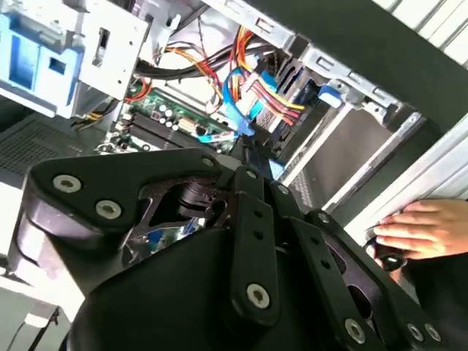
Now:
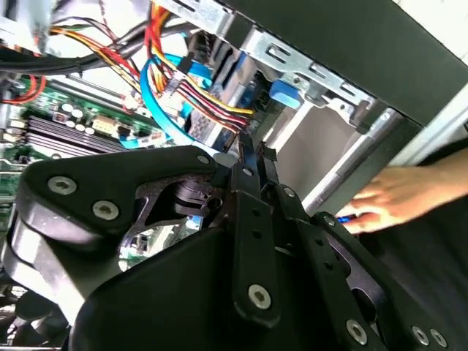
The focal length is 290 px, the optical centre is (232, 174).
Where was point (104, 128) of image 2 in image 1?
[186, 126]
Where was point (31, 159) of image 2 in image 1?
[128, 146]
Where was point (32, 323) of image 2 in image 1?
hidden
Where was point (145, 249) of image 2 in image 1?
hidden
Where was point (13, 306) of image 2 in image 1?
hidden
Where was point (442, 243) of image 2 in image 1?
out of view
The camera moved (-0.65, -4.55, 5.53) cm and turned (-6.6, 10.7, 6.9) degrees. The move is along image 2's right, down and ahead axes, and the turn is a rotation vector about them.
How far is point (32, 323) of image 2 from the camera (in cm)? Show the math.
In image 1: hidden, so can't triangulate
Depth by eye ≈ 32.4 cm
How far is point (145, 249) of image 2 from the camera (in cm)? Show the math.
In image 1: hidden, so can't triangulate
Depth by eye ≈ 45.1 cm
